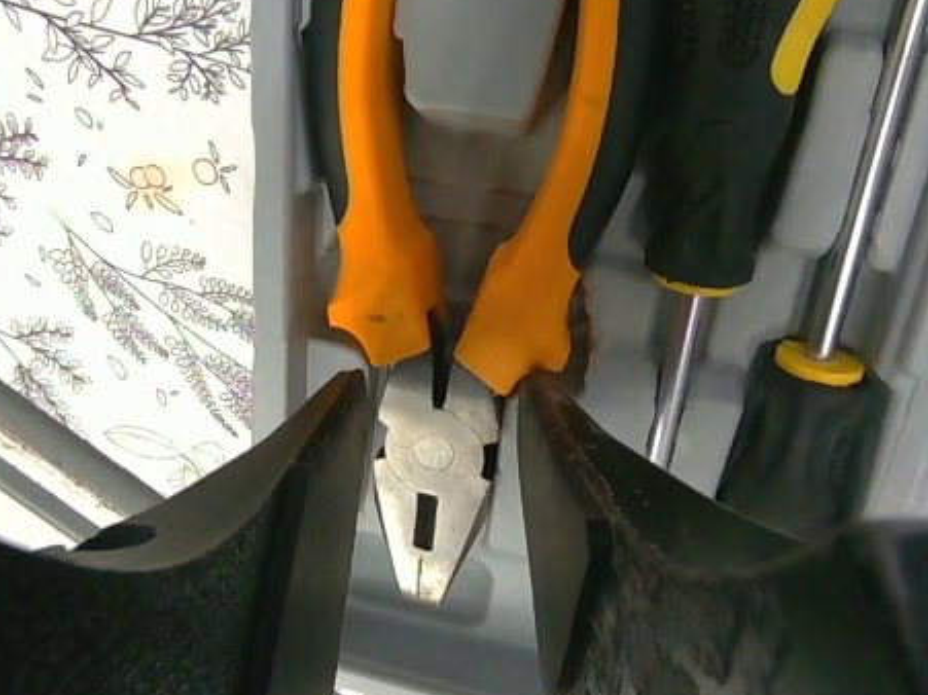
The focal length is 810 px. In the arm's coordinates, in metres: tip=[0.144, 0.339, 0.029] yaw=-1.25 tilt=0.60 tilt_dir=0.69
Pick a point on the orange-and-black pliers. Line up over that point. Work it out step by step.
Orange-and-black pliers: pixel (433, 478)
Spot straight below the gripper: (448, 377)
Error right in the picture: about -0.002 m
Error up in the picture: about -0.022 m
Picture right, in the arm's axes = (cos(yaw), sin(yaw)) = (cos(-1.25), sin(-1.25)) = (0.315, -0.949)
Picture up, in the arm's axes = (-sin(yaw), cos(yaw)) = (0.949, 0.315)
Move = error right * picture right + error up * picture up = -0.002 * (0.315, -0.949) + (-0.022) * (0.949, 0.315) = (-0.022, -0.005) m
New position = tip + move = (0.144, 0.339) + (-0.022, -0.005) = (0.122, 0.334) m
Distance to move = sqrt((-0.022)^2 + (-0.005)^2) = 0.023 m
Lined up already (within 0.02 m)? 0.023 >= 0.02, so no
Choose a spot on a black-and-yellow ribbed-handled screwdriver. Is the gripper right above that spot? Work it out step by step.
Black-and-yellow ribbed-handled screwdriver: pixel (813, 410)
Spot straight below the gripper: (448, 377)
Error right in the picture: about 0.066 m
Error up in the picture: about 0.001 m
Picture right, in the arm's axes = (cos(yaw), sin(yaw)) = (cos(-1.25), sin(-1.25)) = (0.315, -0.949)
Picture up, in the arm's axes = (-sin(yaw), cos(yaw)) = (0.949, 0.315)
Move = error right * picture right + error up * picture up = 0.066 * (0.315, -0.949) + 0.001 * (0.949, 0.315) = (0.022, -0.062) m
New position = tip + move = (0.144, 0.339) + (0.022, -0.062) = (0.166, 0.277) m
Distance to move = sqrt(0.022^2 + (-0.062)^2) = 0.066 m
Lined up (within 0.02 m)? 0.066 >= 0.02, so no
